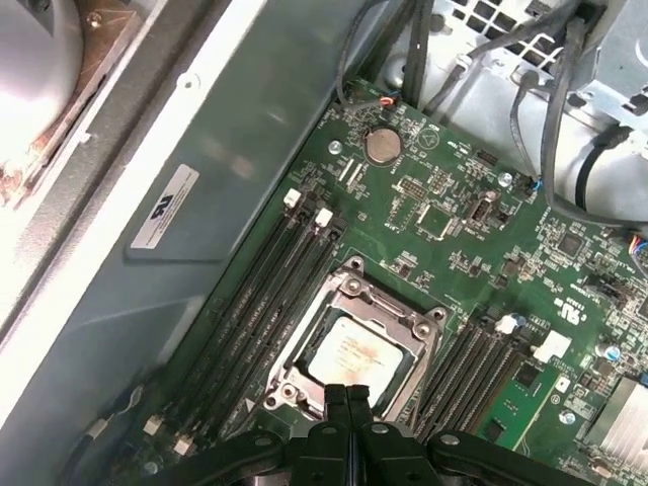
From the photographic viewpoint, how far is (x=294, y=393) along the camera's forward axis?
0.226 m

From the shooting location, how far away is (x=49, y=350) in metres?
0.089

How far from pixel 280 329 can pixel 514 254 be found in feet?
0.466

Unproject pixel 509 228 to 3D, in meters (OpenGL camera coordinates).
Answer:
(0.110, 0.011, -0.233)

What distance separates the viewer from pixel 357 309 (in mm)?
226

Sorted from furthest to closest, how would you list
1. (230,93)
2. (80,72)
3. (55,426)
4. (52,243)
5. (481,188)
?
1. (80,72)
2. (481,188)
3. (55,426)
4. (230,93)
5. (52,243)

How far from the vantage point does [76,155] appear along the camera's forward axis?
0.087 m

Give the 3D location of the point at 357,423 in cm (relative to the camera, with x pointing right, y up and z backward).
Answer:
(1.1, -5.3, -12.0)

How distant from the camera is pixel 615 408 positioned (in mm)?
220

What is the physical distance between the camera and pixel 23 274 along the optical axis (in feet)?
0.284

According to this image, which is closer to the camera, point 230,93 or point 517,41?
point 230,93

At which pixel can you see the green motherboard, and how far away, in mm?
(462,238), 233 mm

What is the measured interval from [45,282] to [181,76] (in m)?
0.055

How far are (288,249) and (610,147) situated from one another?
19.8 centimetres

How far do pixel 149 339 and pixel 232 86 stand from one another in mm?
133

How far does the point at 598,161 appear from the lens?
0.798ft

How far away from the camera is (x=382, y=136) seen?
0.231 m

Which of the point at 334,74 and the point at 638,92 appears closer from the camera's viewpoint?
the point at 638,92
